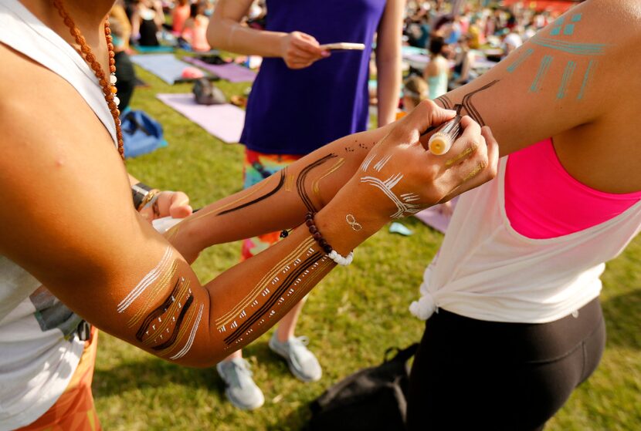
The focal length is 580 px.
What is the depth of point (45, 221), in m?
0.755
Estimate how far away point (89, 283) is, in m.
0.807
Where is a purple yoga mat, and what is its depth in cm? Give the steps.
Location: (208, 116)
Opposite edges: (157, 94), (242, 129)
Size in the image = √((242 - 157)² + (129 - 94)²) = 92 px
Real size ≈ 70.8 cm
Depth = focal length · real size / size in the image = 580 · 70.8 / 92 = 446.3 cm
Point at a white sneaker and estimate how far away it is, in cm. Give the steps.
Location: (298, 357)
Opposite edges: (273, 334), (320, 378)
Size in the image = √((320 - 273)² + (378 - 334)²) = 64 px
Real size ≈ 21.9 cm
Depth = focal length · real size / size in the image = 580 · 21.9 / 64 = 198.5 cm
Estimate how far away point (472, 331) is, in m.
1.178
